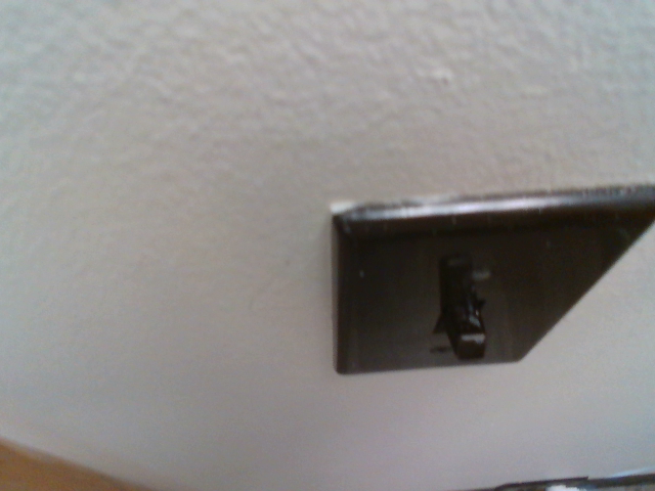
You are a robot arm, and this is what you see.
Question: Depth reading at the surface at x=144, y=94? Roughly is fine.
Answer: 10 centimetres

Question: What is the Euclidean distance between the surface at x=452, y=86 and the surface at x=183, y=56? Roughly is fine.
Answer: 4 centimetres

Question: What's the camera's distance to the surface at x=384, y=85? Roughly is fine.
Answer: 10 centimetres

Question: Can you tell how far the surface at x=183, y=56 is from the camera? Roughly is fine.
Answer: 9 centimetres

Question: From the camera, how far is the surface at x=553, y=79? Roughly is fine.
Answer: 10 centimetres

